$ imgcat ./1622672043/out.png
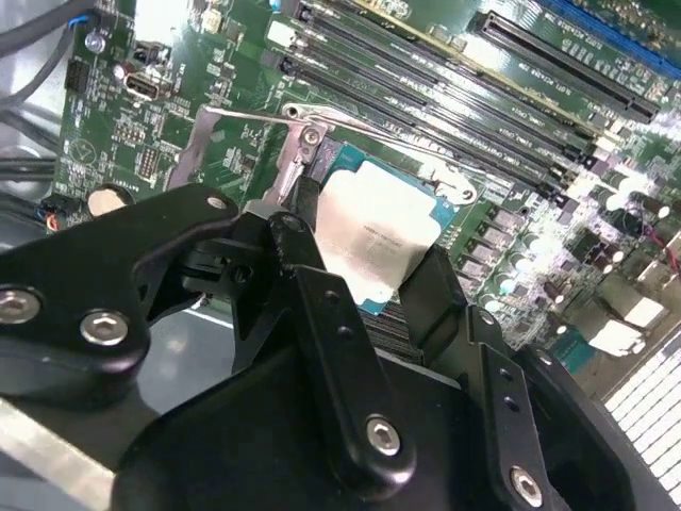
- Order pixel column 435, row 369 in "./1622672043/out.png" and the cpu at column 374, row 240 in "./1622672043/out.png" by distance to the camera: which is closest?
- Pixel column 435, row 369 in "./1622672043/out.png".
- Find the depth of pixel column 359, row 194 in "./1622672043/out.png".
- Approx. 137 mm.
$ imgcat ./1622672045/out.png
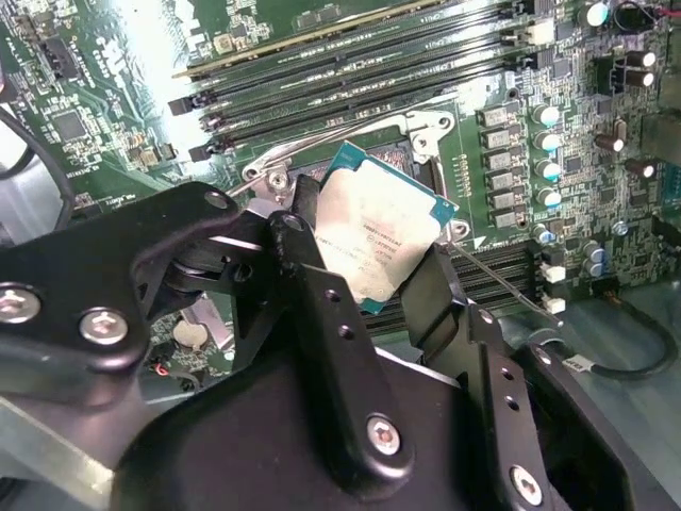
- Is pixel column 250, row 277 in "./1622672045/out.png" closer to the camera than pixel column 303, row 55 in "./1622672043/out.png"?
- Yes.
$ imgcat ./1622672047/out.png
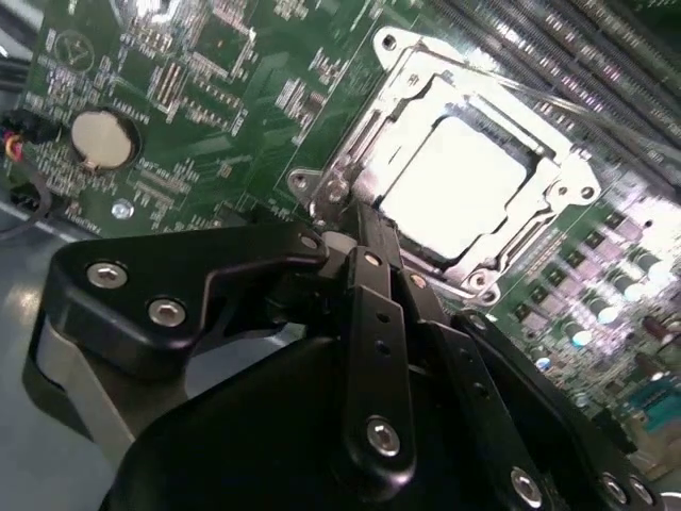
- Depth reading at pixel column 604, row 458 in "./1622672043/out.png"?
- Approx. 87 mm.
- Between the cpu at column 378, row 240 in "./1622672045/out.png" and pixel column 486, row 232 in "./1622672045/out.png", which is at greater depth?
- Pixel column 486, row 232 in "./1622672045/out.png".
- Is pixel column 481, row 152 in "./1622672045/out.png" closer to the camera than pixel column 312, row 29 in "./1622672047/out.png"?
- No.
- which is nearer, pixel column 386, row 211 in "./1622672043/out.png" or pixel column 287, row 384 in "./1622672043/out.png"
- Pixel column 287, row 384 in "./1622672043/out.png".
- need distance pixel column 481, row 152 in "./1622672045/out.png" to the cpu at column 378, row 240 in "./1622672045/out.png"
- Approx. 92 mm.
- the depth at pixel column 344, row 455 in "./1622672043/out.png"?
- Approx. 59 mm.
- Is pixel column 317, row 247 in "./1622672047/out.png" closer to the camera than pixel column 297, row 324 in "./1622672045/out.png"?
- No.
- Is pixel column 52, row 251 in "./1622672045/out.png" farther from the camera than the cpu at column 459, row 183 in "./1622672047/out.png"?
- No.
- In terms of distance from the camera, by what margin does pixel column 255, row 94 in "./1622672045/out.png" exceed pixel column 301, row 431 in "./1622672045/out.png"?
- Approx. 124 mm.
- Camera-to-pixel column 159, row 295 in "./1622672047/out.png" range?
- Approx. 73 mm.
